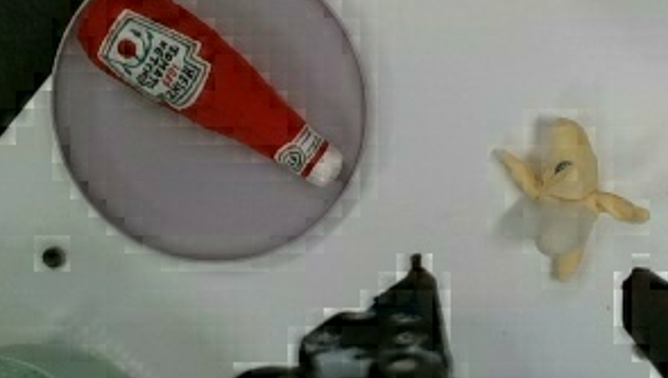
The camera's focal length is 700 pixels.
pixel of the ketchup bottle ... 207,80
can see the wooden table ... N
pixel of the banana ... 562,191
pixel of the plate ... 134,191
